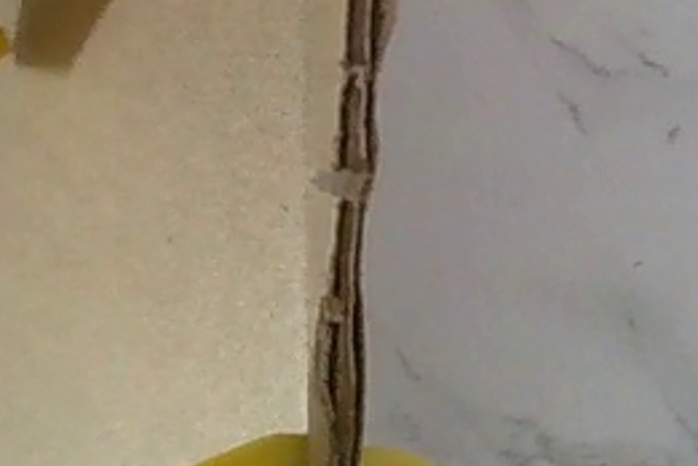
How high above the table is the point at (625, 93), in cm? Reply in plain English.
It's 0.0 centimeters up.
